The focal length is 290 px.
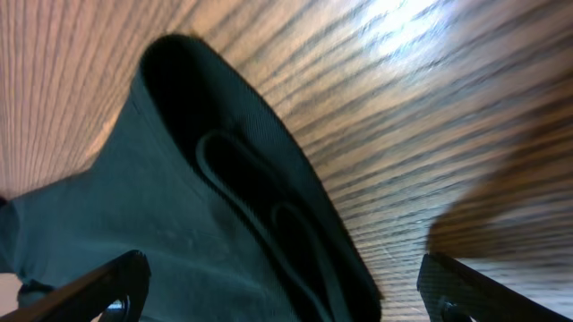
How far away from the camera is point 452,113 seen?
7.9 cm

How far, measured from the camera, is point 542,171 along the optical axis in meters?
0.074

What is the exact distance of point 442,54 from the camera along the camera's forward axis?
0.074 meters

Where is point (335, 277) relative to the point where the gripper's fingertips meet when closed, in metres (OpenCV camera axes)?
(0.022, 0.015, 0.027)

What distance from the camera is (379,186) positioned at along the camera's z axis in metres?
0.100

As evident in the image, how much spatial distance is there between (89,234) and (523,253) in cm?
28.1

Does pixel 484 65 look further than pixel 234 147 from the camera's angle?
No

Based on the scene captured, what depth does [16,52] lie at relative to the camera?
0.203 metres

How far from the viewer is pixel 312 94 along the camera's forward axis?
0.098 m

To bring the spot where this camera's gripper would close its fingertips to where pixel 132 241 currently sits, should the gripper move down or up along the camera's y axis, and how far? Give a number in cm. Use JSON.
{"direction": "down", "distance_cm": 2.2}

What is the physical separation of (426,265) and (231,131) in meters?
0.087

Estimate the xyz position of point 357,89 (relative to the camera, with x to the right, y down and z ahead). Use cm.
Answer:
(2.3, -2.2, 9.0)

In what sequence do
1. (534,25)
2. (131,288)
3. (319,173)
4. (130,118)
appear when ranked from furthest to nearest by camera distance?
(130,118), (319,173), (131,288), (534,25)

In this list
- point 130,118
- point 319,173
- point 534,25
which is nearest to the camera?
point 534,25

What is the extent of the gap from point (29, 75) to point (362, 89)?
242mm

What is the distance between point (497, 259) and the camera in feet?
0.292

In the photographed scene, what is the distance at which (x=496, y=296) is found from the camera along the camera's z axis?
6.3 cm

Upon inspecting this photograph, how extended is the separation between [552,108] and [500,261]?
49 mm

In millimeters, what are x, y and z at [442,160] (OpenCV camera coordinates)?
(47, 0, 85)

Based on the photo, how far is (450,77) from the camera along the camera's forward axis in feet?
0.247

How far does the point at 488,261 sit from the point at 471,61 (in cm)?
6.3

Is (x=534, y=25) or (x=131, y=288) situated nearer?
(x=534, y=25)

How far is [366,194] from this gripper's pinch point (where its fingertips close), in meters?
0.038

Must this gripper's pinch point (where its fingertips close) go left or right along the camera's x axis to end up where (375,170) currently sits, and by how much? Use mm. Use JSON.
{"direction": "right", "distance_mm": 31}

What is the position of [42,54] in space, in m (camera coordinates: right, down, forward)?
(-0.154, -0.068, 0.184)

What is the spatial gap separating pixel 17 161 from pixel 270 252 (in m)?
0.345
